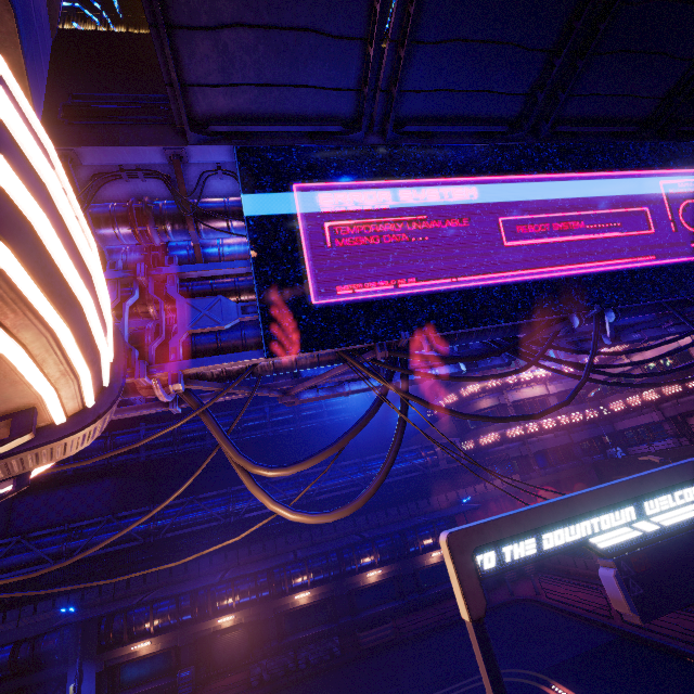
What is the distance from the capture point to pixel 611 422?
33.4m

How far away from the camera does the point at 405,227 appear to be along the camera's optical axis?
7.55 meters

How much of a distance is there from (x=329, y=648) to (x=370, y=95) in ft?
87.0

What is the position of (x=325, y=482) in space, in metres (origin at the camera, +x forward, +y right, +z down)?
(25.78, -1.57, 10.03)

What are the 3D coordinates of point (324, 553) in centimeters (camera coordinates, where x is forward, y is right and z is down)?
(2498, -160, 1487)

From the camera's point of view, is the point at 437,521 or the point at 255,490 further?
the point at 437,521

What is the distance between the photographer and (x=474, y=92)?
794 centimetres

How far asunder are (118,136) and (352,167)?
15.4 ft

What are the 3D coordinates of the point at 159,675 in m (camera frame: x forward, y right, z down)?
(21.48, -11.58, 20.31)

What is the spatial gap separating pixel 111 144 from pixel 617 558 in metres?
11.1

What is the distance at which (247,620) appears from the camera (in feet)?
74.4

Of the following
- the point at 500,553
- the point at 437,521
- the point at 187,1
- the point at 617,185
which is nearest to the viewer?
the point at 500,553

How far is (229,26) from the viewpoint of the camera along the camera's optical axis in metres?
5.96

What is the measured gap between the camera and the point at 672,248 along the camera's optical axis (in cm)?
913

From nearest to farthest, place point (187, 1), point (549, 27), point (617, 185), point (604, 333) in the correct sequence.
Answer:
point (187, 1) < point (549, 27) < point (617, 185) < point (604, 333)

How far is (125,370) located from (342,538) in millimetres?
25365

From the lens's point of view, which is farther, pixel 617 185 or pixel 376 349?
pixel 617 185

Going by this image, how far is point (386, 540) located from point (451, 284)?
80.4 ft

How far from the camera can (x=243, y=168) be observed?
6.96 meters

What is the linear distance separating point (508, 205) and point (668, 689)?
16912 millimetres

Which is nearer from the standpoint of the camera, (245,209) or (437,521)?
(245,209)

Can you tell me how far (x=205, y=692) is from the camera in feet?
65.3

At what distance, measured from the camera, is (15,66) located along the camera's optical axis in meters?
2.82
